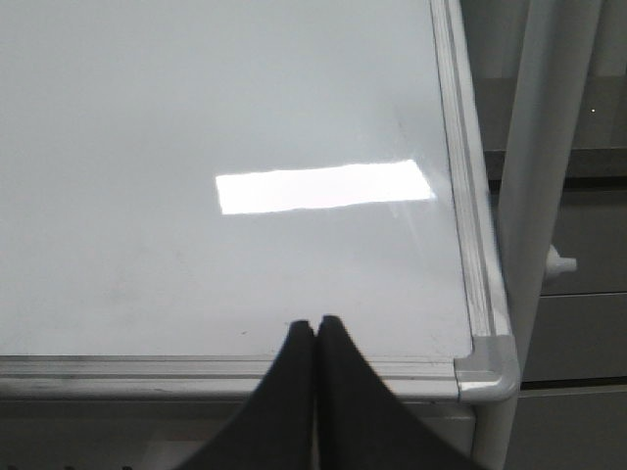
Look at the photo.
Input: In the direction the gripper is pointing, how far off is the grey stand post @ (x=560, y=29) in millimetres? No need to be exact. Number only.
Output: 101
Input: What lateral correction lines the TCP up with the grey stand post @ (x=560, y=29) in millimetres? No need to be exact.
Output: right by 95
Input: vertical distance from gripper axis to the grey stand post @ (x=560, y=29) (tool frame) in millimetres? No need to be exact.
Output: up by 76
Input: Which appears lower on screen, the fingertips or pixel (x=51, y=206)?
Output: the fingertips
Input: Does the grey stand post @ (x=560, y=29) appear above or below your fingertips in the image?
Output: above
